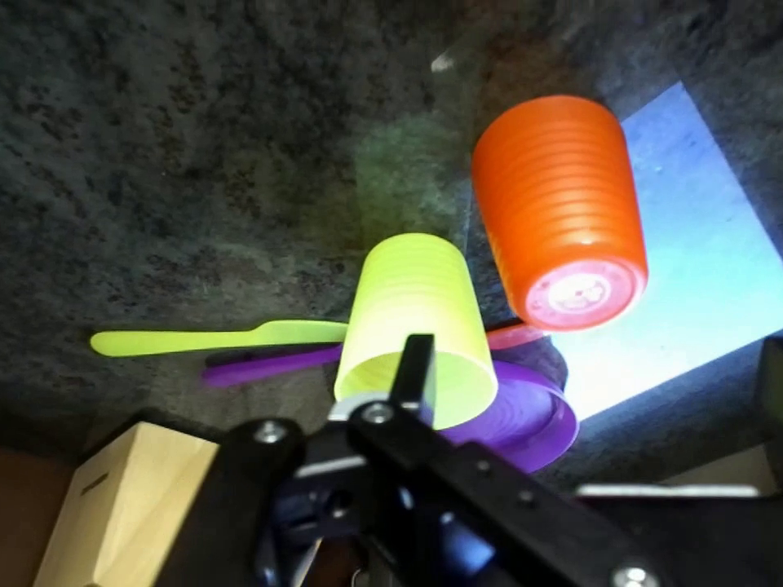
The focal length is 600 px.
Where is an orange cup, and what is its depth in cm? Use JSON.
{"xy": [555, 190], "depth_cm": 23.5}
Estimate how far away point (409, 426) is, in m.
0.114
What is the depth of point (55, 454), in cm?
47.1
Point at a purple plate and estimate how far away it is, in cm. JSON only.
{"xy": [526, 426], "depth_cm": 49.3}
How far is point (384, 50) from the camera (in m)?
0.242
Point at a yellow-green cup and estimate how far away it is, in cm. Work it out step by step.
Position in the image: (413, 298)
Endpoints: (352, 311), (487, 345)
Size in the image = sqrt((487 - 352)**2 + (345 - 311)**2) = 139 px
True size ~ 6.8 cm
Depth = focal length * true size / size in the image = 600 * 6.8 / 139 = 29.4 cm
